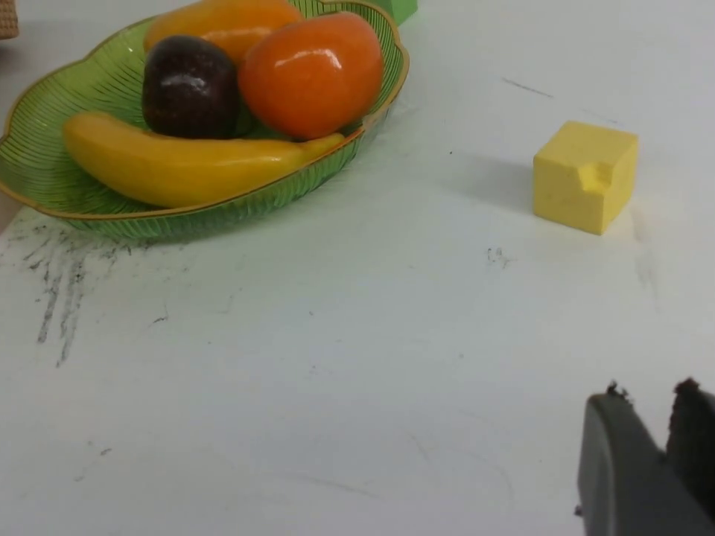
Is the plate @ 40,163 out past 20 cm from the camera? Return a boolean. True
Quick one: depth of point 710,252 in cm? 28.7
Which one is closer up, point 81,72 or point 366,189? point 366,189
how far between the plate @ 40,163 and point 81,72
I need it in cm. 7.5
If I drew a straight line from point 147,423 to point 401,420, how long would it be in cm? 10.5
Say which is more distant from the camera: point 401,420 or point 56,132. point 56,132
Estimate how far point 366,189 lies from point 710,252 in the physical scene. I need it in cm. 17.2
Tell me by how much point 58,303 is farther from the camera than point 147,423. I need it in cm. 6.7
